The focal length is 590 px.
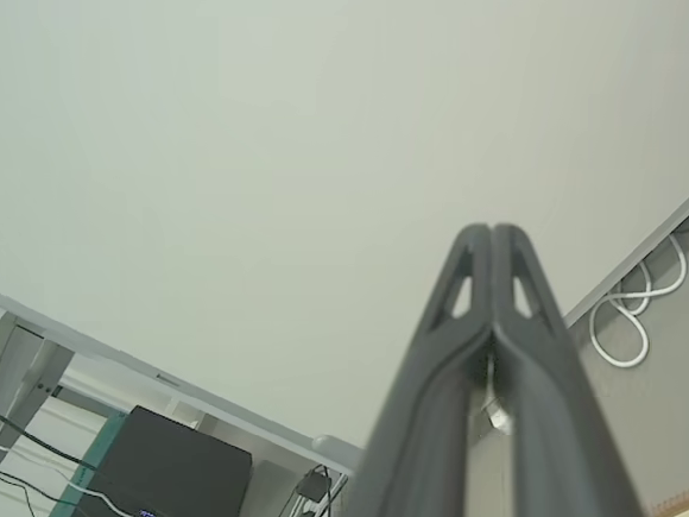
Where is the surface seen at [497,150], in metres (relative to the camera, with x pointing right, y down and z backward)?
(0.186, -0.134, -0.700)

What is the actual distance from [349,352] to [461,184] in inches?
13.11

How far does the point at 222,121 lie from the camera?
0.742m

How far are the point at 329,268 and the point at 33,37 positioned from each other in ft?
1.412

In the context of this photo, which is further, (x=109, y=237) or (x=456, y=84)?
(x=109, y=237)

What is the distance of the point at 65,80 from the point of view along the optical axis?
0.745m

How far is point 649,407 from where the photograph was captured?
70.0cm

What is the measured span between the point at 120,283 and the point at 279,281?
221mm

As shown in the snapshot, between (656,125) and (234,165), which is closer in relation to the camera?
(656,125)

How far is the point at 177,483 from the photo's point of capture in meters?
2.144

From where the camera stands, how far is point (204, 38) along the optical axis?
68.7cm

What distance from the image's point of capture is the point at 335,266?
0.839 meters

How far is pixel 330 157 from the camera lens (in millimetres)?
744

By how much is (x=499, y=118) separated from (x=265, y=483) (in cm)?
180.0

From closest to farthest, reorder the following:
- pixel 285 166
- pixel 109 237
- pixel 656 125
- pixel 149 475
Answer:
pixel 656 125 < pixel 285 166 < pixel 109 237 < pixel 149 475

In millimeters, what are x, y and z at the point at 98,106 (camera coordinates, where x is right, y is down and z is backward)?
(-284, -181, -758)

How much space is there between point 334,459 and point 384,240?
455 mm

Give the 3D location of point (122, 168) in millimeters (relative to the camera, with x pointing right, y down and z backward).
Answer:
(-268, -114, -800)

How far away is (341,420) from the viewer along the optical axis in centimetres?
101.6

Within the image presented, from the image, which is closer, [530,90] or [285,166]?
[530,90]

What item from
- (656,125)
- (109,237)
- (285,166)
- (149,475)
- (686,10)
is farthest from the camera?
(149,475)

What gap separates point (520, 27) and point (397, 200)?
0.882 ft

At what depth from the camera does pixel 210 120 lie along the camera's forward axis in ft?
2.437
